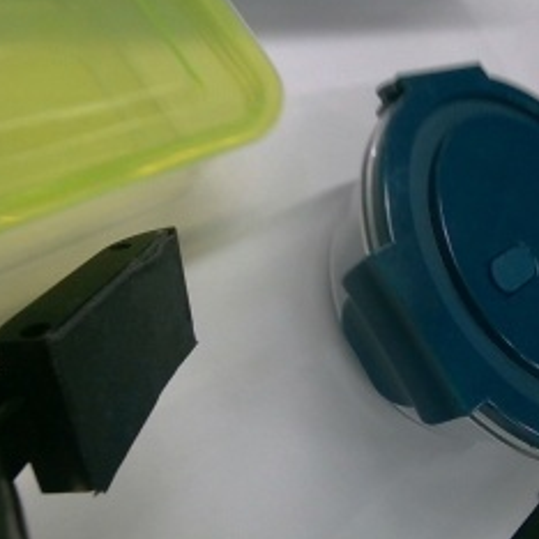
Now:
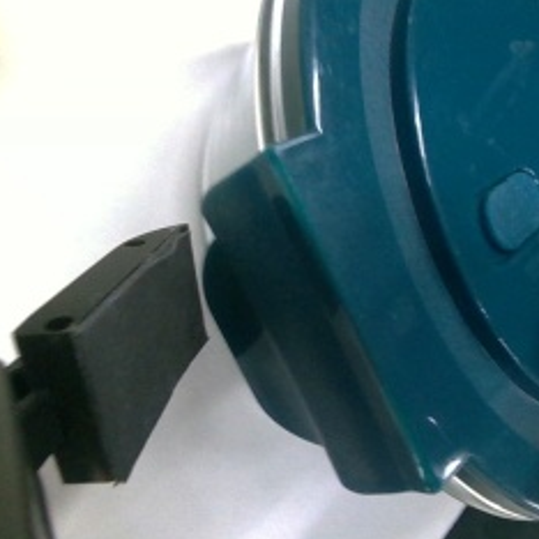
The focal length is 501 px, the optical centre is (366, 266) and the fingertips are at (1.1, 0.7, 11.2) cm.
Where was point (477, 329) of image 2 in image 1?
[492, 336]
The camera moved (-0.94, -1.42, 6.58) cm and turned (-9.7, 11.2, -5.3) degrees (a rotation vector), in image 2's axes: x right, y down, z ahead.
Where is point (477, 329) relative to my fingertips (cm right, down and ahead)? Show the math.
In image 1: (492, 336)
Lens distortion: small
Corrected for the turn = (492, 336) rotated by (9.7, -11.2, 5.3) degrees = (388, 256)
Shift in x = 388 - 477 = -89 px
Pixels from centre = 388 - 366 = 22 px
Depth = (focal length * move right - pixels from centre * move ahead) / shift = (501 * (-0.94) - 22 * 6.58) / (-89) = (-470.94 - 144.76) / (-89) = -615.7 / (-89) = 6.9 cm
Right of the camera = (x - centre x) * depth / focal length = (477 - 366) * 6.9 / 501 = 1.5 cm
Down from the camera = (y - centre y) * depth / focal length = (329 - 266) * 6.9 / 501 = 0.9 cm
From the fingertips = (right, down, depth) - fingertips = (1.5, 0.9, 6.9) - (1.1, 0.7, 11.2) = (0.4, 0.2, -4.3) cm
Between the fingers? maybe
